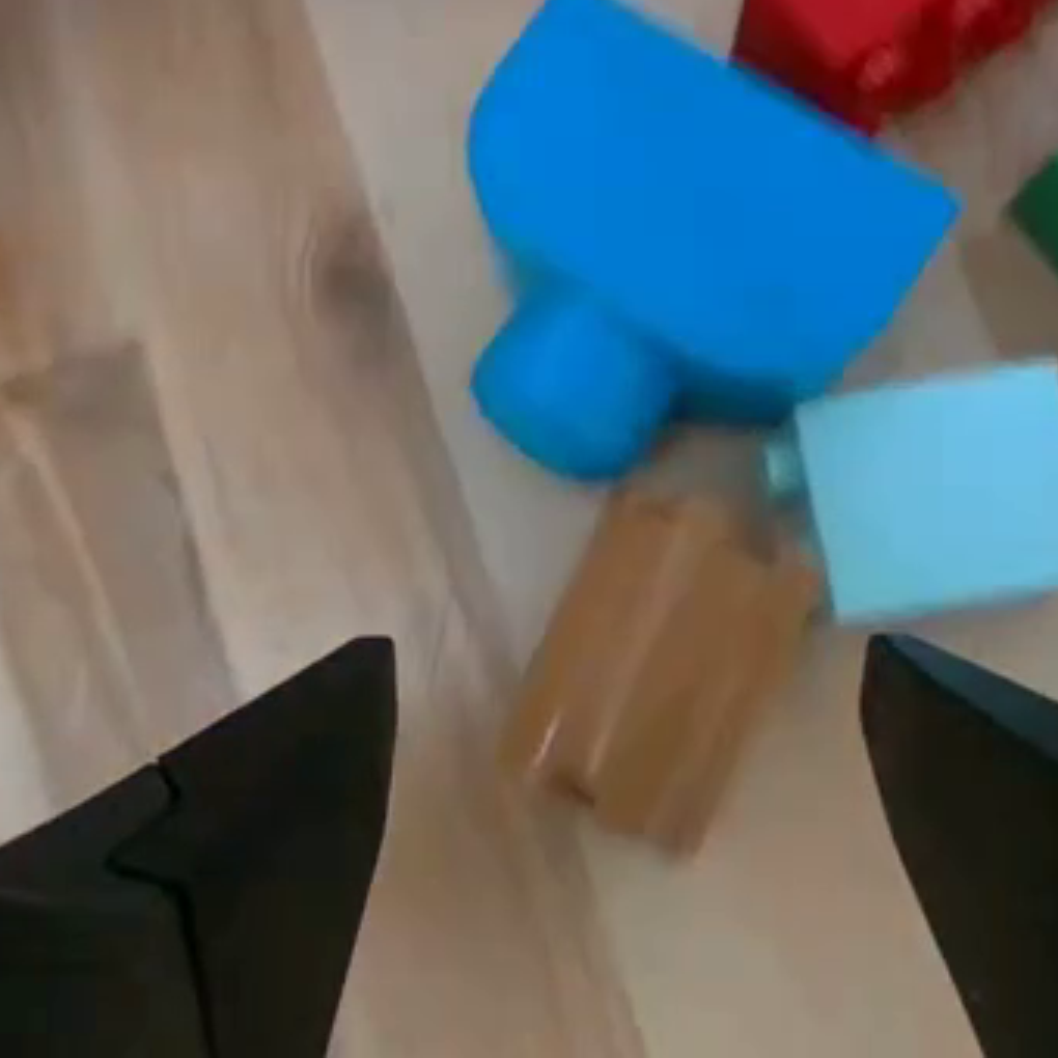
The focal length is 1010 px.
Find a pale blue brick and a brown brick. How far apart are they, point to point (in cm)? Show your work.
Pale blue brick: at (941, 490), depth ~ 14.0 cm
Brown brick: at (645, 664), depth ~ 12.6 cm
Difference across the image ~ 4.8 cm
Depth difference = 14.0 - 12.6 = 1.4 cm
Total distance = sqrt(difference across the image**2 + depth difference**2) = sqrt(4.8**2 + 1.4**2) = 5.0 cm
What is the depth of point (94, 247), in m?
0.17
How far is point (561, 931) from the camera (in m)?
0.15
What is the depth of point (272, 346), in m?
0.17
